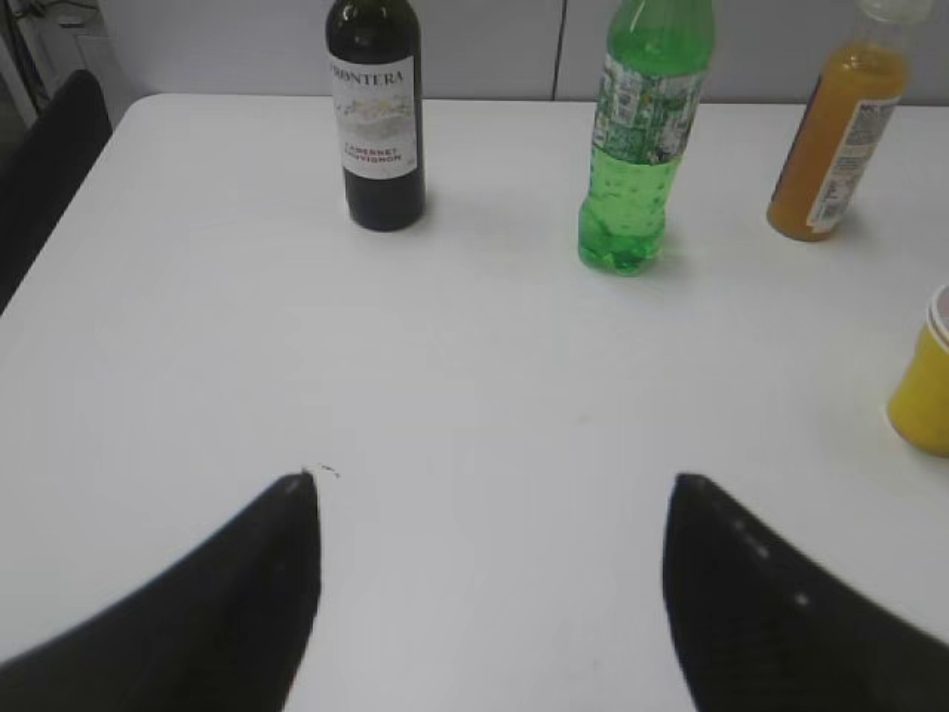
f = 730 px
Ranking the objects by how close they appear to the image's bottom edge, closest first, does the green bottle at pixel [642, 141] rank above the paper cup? no
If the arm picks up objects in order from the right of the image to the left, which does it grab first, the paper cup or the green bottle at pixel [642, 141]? the paper cup
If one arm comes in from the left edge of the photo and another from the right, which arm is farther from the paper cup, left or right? left
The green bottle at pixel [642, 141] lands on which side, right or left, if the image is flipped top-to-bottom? right
